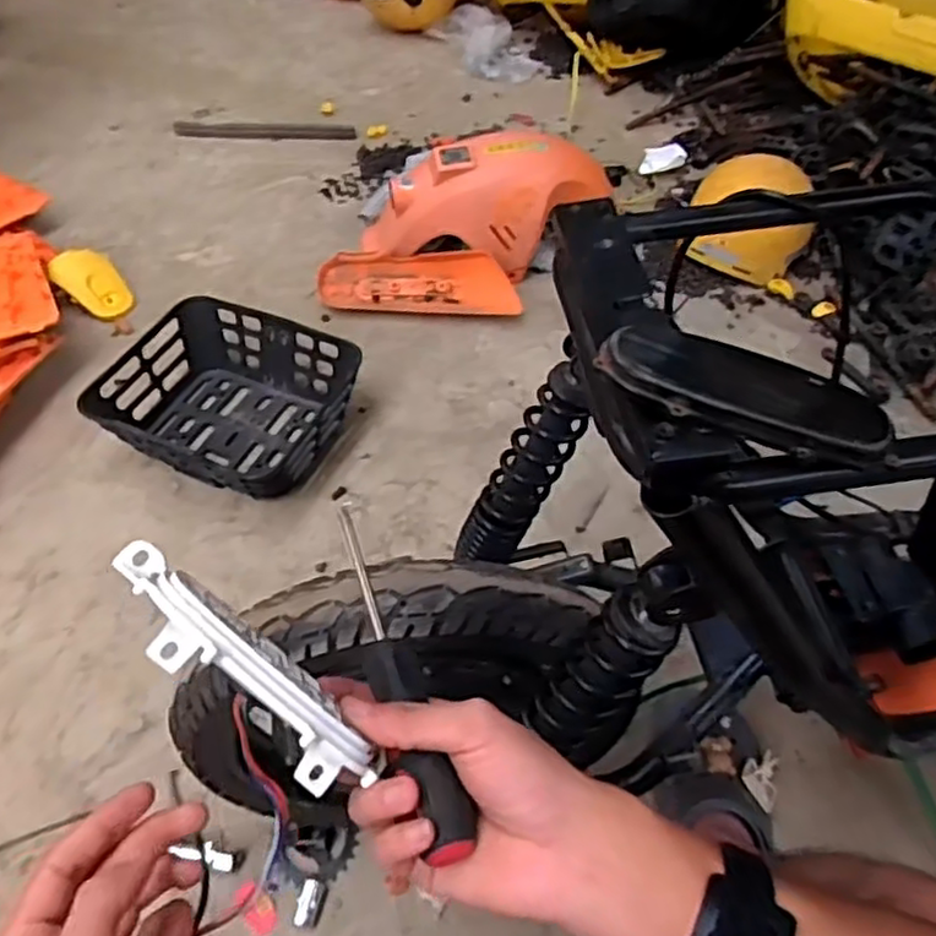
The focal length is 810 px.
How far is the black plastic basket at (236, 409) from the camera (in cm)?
117.2
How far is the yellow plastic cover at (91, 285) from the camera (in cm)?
138.9
